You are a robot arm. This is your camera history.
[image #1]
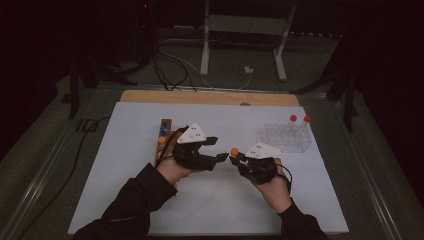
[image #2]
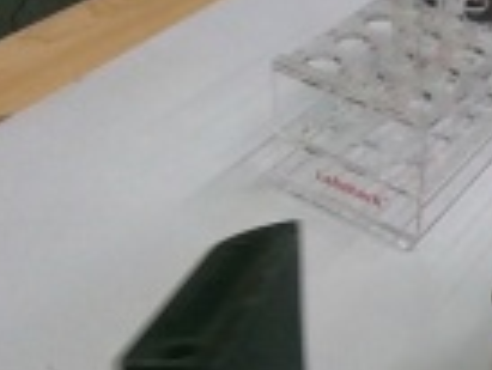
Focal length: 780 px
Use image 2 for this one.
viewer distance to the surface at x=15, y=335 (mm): 341
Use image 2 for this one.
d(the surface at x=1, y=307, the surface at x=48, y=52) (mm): 239
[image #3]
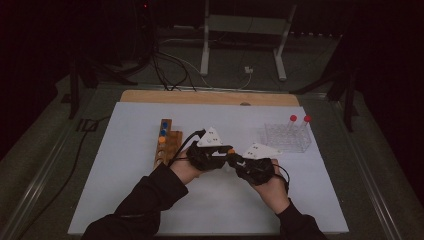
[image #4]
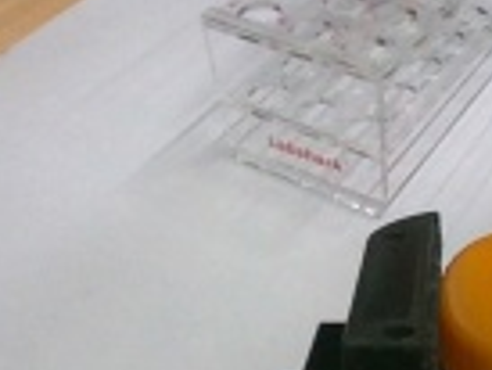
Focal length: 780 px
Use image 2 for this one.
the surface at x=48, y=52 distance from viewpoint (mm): 551
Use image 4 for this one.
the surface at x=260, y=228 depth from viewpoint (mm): 333
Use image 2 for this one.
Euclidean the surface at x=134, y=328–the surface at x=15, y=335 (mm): 46
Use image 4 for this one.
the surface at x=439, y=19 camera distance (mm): 317
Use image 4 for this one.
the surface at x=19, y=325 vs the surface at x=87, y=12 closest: surface at x=19, y=325
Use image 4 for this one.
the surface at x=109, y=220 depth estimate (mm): 349
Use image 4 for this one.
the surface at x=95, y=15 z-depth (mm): 469
